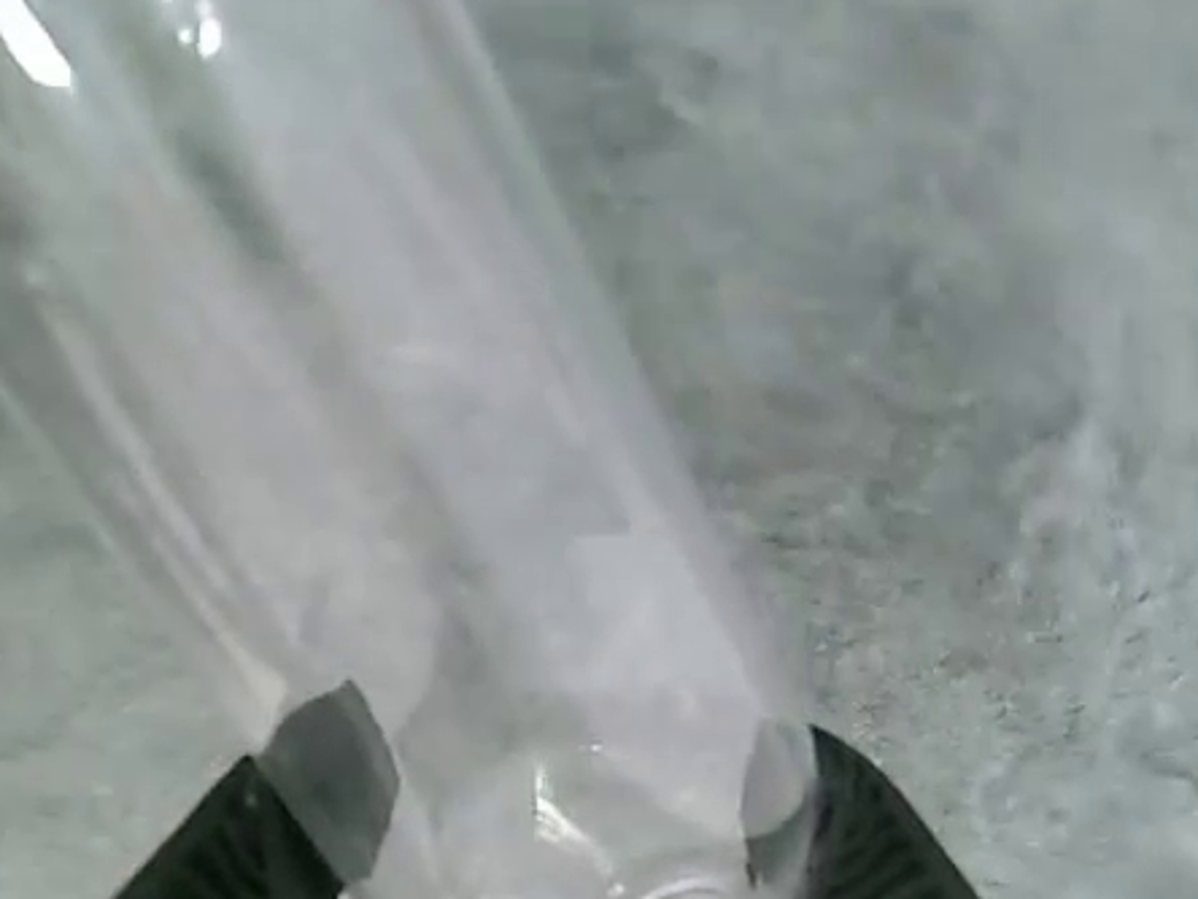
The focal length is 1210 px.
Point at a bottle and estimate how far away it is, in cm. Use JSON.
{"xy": [201, 171], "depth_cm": 16.6}
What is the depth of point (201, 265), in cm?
17.1
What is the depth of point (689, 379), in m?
0.222
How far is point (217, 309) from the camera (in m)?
0.175
